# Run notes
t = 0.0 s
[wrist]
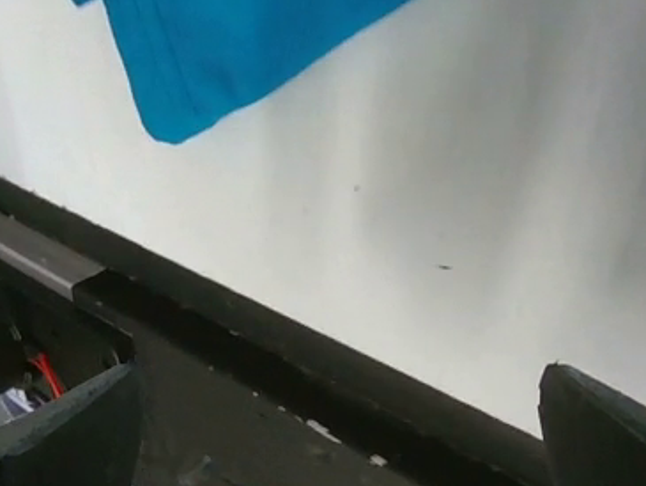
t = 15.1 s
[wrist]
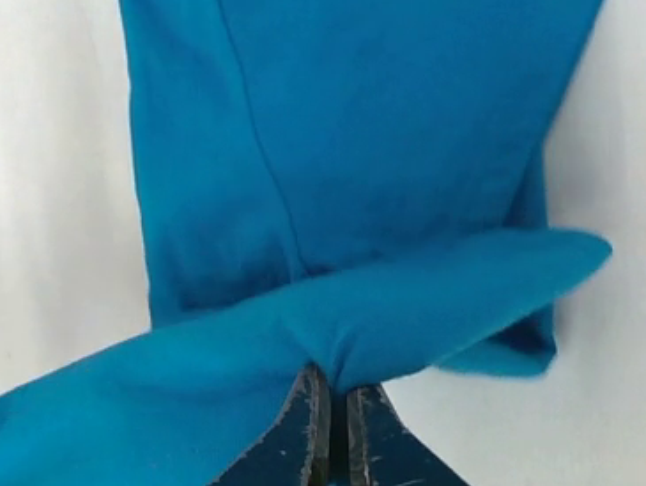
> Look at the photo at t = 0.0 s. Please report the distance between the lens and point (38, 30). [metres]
0.286 m
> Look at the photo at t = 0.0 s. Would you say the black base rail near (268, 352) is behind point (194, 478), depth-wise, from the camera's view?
No
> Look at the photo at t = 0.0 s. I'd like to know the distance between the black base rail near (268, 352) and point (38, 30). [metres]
0.157 m
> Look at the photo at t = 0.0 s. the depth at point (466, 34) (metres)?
0.171 m
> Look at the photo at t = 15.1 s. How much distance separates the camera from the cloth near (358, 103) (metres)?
0.297 m
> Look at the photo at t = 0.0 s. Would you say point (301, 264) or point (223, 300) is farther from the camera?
Point (223, 300)
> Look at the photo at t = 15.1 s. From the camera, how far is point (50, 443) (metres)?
0.220 m
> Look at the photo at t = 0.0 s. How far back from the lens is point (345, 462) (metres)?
0.258 m
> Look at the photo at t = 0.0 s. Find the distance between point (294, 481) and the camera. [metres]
0.283 m
